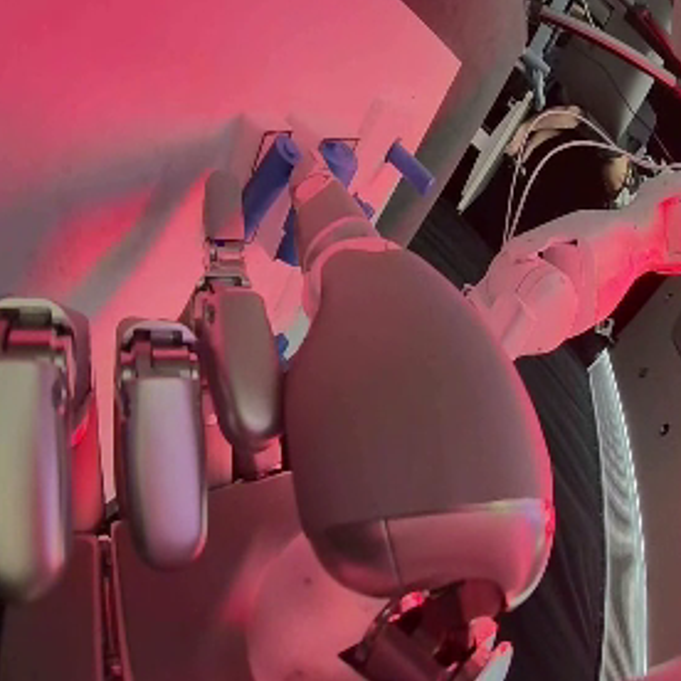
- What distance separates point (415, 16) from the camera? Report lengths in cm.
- approx. 16.8cm
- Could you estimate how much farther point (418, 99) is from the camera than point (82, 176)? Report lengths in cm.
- approx. 17.5cm
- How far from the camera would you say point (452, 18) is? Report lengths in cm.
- approx. 21.3cm
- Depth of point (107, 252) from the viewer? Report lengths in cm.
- approx. 10.1cm
